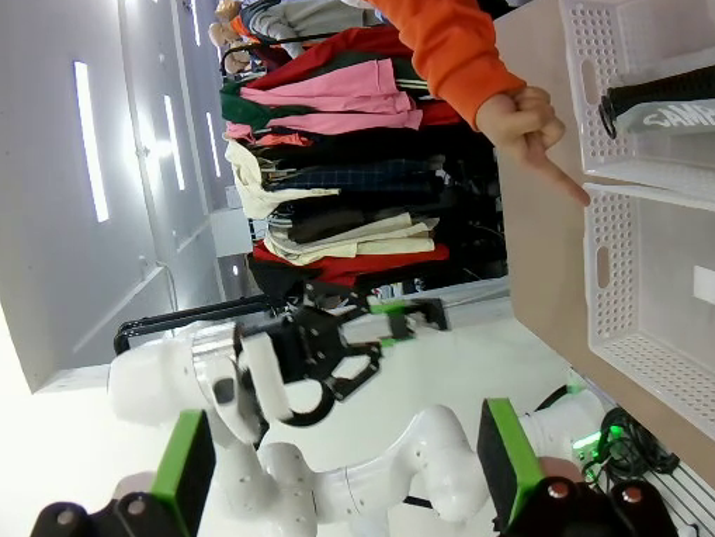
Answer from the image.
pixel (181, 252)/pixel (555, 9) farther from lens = Pixel (181, 252).
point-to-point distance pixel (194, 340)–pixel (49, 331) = 215.5 cm.
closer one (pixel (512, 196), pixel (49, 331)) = Pixel (512, 196).
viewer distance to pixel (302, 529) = 85.7 cm.
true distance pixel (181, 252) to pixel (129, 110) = 151.3 cm.
